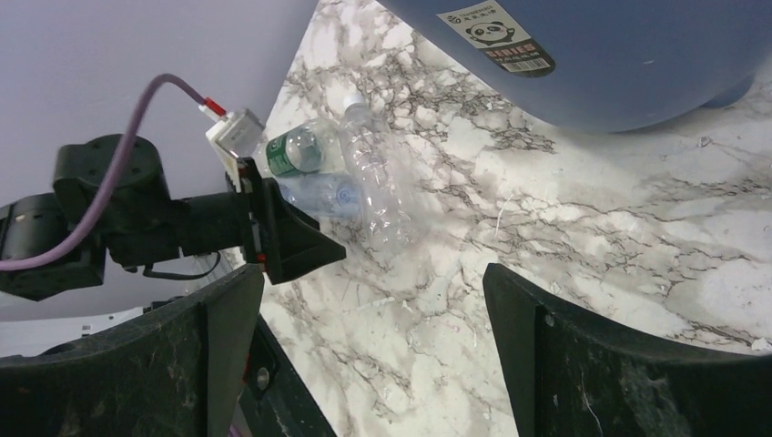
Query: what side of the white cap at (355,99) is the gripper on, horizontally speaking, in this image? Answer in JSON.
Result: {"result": "right"}
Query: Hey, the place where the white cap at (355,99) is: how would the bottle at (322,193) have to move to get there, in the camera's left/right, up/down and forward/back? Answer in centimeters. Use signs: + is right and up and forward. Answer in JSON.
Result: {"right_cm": 3.8, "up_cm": 13.5, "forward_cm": 4.8}
